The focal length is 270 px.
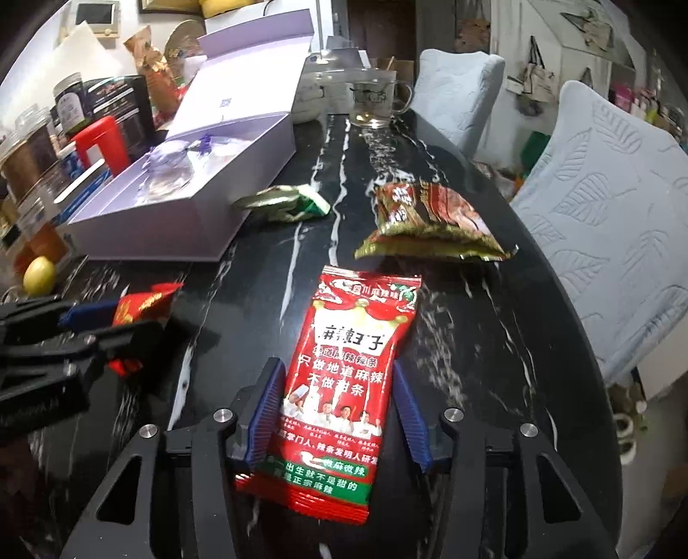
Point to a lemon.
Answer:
(39, 275)

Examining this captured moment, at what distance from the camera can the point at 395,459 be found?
0.10 m

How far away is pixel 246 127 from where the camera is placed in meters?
0.30

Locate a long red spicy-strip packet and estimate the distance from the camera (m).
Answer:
(344, 379), 0.109 m

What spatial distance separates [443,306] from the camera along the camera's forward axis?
15.1cm

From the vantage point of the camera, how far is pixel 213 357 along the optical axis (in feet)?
0.45

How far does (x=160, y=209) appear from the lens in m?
0.15

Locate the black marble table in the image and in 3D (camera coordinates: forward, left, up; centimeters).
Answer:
(267, 275), at (17.5, 4.8, 1.2)

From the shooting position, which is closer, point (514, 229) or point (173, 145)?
point (514, 229)

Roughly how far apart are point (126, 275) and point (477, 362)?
0.939 feet

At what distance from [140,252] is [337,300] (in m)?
0.20

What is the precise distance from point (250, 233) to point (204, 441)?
17.7cm

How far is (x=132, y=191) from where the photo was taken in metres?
0.27

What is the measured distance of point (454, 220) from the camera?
0.15 meters

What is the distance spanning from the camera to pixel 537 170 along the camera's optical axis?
371 mm

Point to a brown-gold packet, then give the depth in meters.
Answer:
(430, 224), 0.143 meters

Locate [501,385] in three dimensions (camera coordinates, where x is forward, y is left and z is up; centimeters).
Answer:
(11.6, -8.7, -4.9)

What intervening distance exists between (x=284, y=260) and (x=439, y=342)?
4.58 inches

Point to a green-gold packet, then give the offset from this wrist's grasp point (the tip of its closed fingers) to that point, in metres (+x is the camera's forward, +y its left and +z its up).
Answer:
[284, 202], offset (0.072, 0.045, 0.109)

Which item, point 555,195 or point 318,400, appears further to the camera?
point 555,195

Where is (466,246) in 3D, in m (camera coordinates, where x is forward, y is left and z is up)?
(0.148, -0.079, 0.029)
